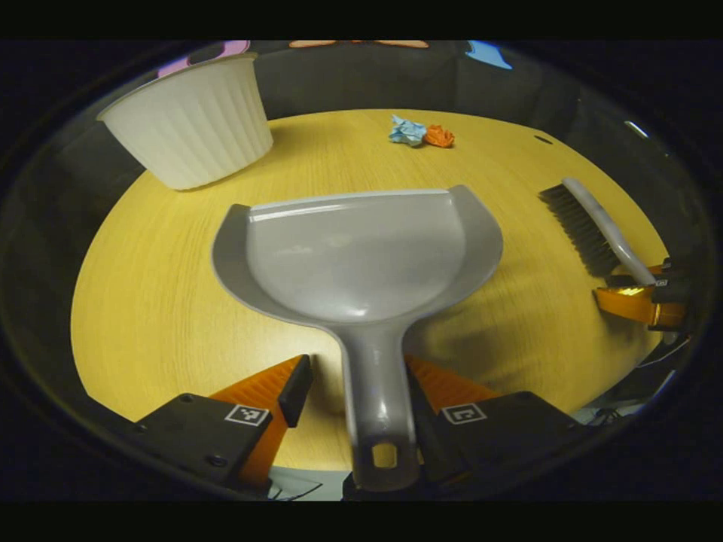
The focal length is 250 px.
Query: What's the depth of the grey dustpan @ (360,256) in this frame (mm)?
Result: Roughly 182 millimeters.
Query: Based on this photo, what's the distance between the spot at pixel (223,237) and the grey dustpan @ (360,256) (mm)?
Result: Roughly 108 millimeters.
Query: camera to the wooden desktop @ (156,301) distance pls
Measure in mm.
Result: Roughly 180 millimeters.
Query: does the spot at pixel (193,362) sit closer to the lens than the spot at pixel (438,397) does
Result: Nope.
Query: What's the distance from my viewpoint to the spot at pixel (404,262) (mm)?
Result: Roughly 179 millimeters.
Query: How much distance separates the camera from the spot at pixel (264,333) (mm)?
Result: Roughly 166 millimeters.
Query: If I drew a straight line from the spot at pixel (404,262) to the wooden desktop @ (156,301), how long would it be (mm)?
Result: Roughly 246 millimeters.
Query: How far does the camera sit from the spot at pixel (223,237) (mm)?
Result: Roughly 161 millimeters.
